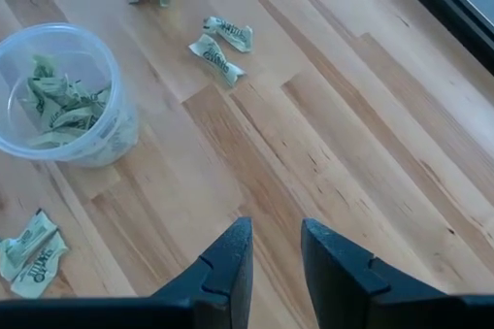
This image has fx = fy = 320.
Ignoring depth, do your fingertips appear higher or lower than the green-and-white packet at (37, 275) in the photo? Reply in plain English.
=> In the photo, the fingertips appear higher than the green-and-white packet at (37, 275).
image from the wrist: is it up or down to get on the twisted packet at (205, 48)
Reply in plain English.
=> Per the wrist feed, pointing the jaws at the twisted packet at (205, 48) needs a move up.
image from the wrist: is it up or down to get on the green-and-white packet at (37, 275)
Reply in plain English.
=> Per the wrist feed, pointing the jaws at the green-and-white packet at (37, 275) needs a move down.
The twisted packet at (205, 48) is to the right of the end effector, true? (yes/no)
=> No.
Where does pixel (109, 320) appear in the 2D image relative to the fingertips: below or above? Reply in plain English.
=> In the 2D image, pixel (109, 320) is below the fingertips.
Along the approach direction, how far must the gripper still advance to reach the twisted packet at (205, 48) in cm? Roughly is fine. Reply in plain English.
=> The twisted packet at (205, 48) lies ahead of the gripper tips, along the gripper axis, by 25 centimetres.
